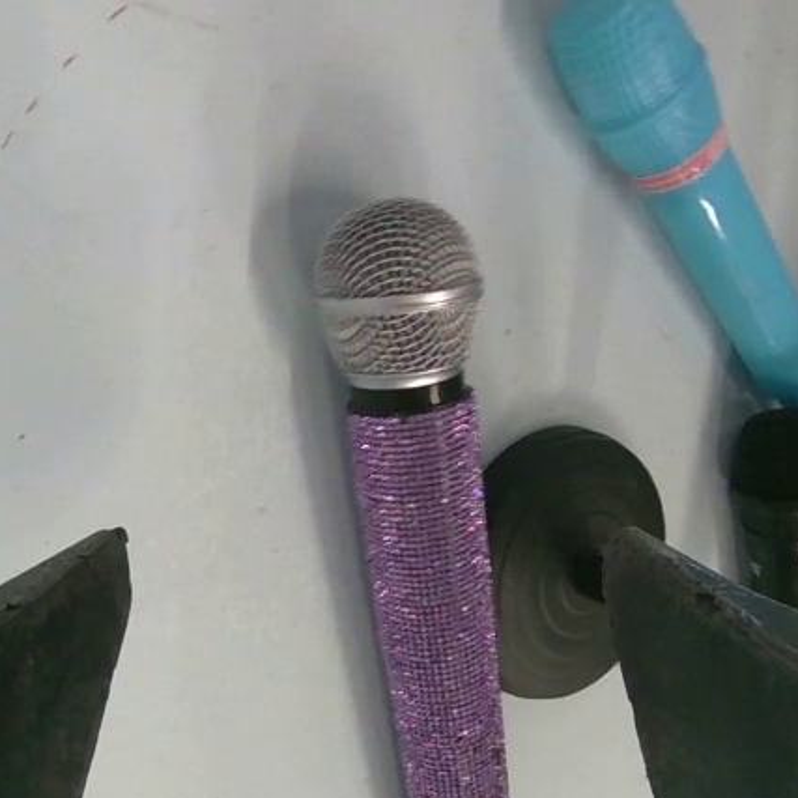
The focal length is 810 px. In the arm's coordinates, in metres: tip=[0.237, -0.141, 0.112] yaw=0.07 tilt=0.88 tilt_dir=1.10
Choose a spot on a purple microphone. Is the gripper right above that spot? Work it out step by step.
Purple microphone: at (399, 281)
Where the gripper would land: (178, 470)
Gap right in the picture ≈ 0.048 m
Gap up in the picture ≈ 0.054 m
Picture right, in the arm's axes = (cos(yaw), sin(yaw)) = (cos(0.07), sin(0.07)) = (0.998, 0.070)
Picture up, in the arm's axes = (-sin(yaw), cos(yaw)) = (-0.070, 0.998)
Move = gap right * picture right + gap up * picture up = 0.048 * (0.998, 0.070) + 0.054 * (-0.070, 0.998) = (0.044, 0.057) m
New position = tip + move = (0.237, -0.141) + (0.044, 0.057) = (0.281, -0.084) m
Distance to move = sqrt(0.044^2 + 0.057^2) = 0.072 m
Lined up (within 0.02 m)? 0.072 >= 0.02, so no
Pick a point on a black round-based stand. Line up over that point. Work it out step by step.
Black round-based stand: at (569, 486)
Where the gripper would land: (178, 470)
Gap right in the picture ≈ 0.145 m
Gap up in the picture ≈ -0.018 m
Picture right, in the arm's axes = (cos(yaw), sin(yaw)) = (cos(0.07), sin(0.07)) = (0.998, 0.070)
Picture up, in the arm's axes = (-sin(yaw), cos(yaw)) = (-0.070, 0.998)
Move = gap right * picture right + gap up * picture up = 0.145 * (0.998, 0.070) + (-0.018) * (-0.070, 0.998) = (0.146, -0.008) m
New position = tip + move = (0.237, -0.141) + (0.146, -0.008) = (0.383, -0.149) m
Distance to move = sqrt(0.146^2 + (-0.008)^2) = 0.146 m
Already lined up (within 0.02 m)? 0.146 >= 0.02, so no
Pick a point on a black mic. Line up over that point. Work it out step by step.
Black mic: at (789, 462)
Where the gripper would land: (178, 470)
Gap right in the picture ≈ 0.262 m
Gap up in the picture ≈ -0.017 m
Picture right, in the arm's axes = (cos(yaw), sin(yaw)) = (cos(0.07), sin(0.07)) = (0.998, 0.070)
Picture up, in the arm's axes = (-sin(yaw), cos(yaw)) = (-0.070, 0.998)
Move = gap right * picture right + gap up * picture up = 0.262 * (0.998, 0.070) + (-0.017) * (-0.070, 0.998) = (0.263, 0.001) m
New position = tip + move = (0.237, -0.141) + (0.263, 0.001) = (0.500, -0.140) m
Distance to move = sqrt(0.263^2 + 0.001^2) = 0.263 m
Already lined up (within 0.02 m)? 0.263 >= 0.02, so no
